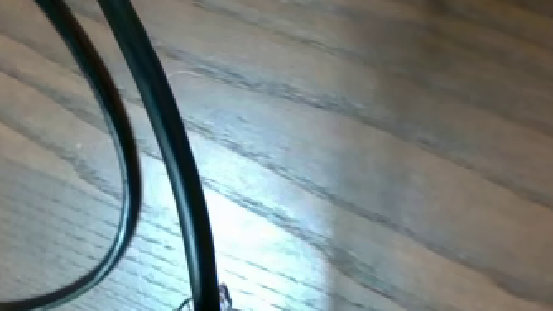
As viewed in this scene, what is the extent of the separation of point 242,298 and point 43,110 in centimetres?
9.0

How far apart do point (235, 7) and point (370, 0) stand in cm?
3.4

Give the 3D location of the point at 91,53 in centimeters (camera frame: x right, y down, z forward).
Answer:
(-5.6, -3.1, 15.7)

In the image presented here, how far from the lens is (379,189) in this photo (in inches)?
6.00

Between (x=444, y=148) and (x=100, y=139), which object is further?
(x=100, y=139)

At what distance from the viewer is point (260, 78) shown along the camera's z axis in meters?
0.149

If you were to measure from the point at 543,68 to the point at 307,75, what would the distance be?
5.5 cm

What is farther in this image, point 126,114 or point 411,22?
point 126,114

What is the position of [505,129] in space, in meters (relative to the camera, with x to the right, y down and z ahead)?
(0.055, -0.006, 0.141)

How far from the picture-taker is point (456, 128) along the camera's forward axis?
143mm

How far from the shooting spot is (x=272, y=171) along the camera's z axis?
15.7 cm

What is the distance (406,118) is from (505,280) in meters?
0.053

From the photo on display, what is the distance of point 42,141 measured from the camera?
0.171 meters

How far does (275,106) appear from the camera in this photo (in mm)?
151

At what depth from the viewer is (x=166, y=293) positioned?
0.593ft

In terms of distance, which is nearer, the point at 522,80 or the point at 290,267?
the point at 522,80

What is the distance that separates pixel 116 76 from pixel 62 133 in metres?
0.029

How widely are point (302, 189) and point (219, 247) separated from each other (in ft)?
0.112

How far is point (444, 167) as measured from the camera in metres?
0.147

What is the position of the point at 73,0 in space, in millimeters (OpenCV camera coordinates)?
(-60, -46, 153)

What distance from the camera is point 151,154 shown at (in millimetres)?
164
